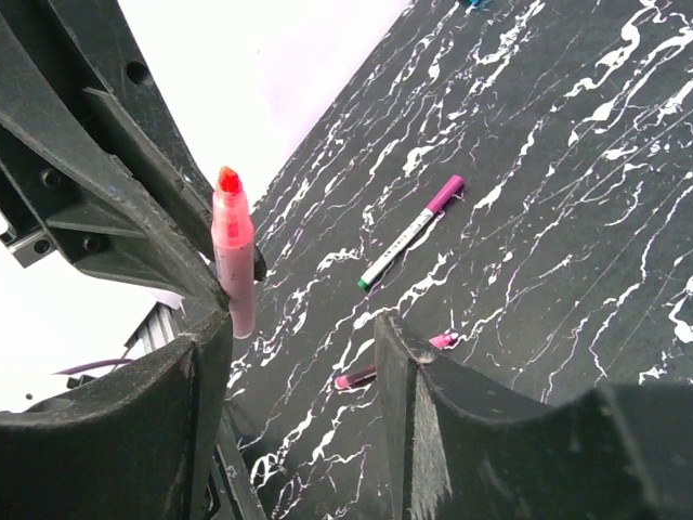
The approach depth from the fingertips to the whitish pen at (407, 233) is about 23.3 cm.
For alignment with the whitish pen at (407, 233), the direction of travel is right.
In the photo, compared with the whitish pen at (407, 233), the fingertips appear lower.
